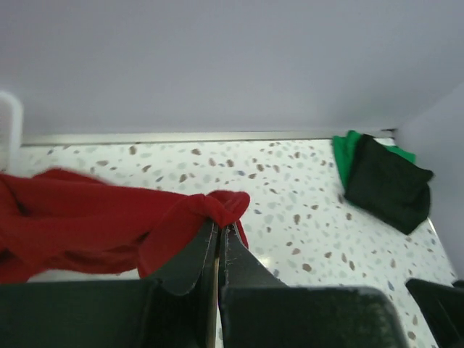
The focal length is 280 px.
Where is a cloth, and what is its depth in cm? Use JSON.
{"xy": [387, 186], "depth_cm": 67.5}
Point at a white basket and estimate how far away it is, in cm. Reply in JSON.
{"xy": [10, 104], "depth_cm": 41.9}
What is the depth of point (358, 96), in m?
0.654
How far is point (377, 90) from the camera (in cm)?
65.1
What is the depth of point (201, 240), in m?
0.108
